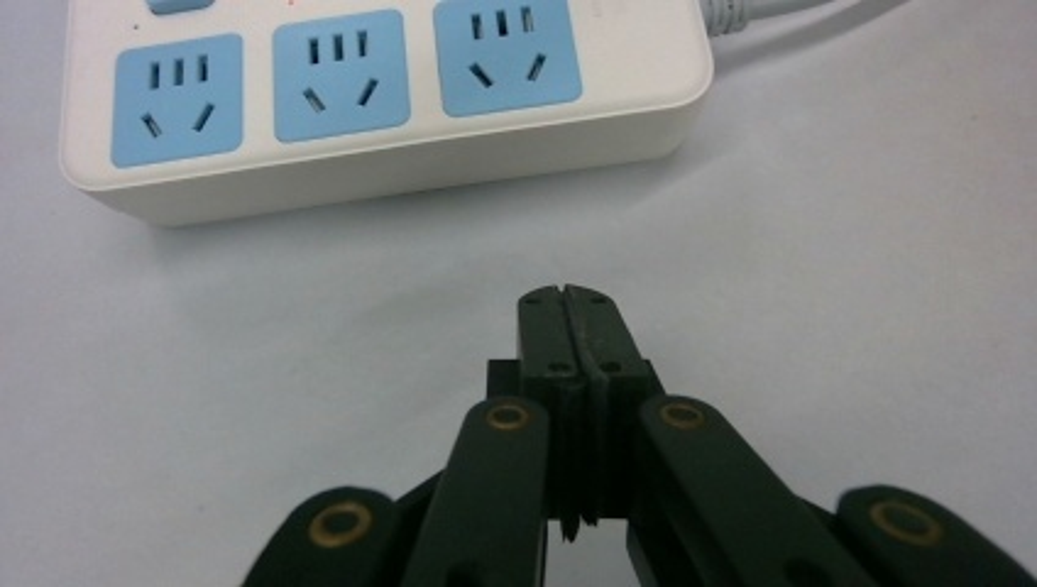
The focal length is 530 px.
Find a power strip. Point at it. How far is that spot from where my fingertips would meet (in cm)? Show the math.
Where the fingertips would meet: at (563, 329), depth ~ 11.4 cm
Power strip: at (253, 106), depth ~ 13.3 cm
Ahead = object depth - fingertip depth = 13.3 - 11.4 = 1.9 cm
Right of the fingertips ~ -7.6 cm
Down from the fingertips ~ -5.5 cm
Straight-line distance = sqrt(ahead**2 + right**2 + down**2) = sqrt(1.9**2 + (-7.6)**2 + (-5.5)**2) = 9.6 cm
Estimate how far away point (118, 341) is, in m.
0.152
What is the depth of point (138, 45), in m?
0.139
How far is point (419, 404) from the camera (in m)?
0.144
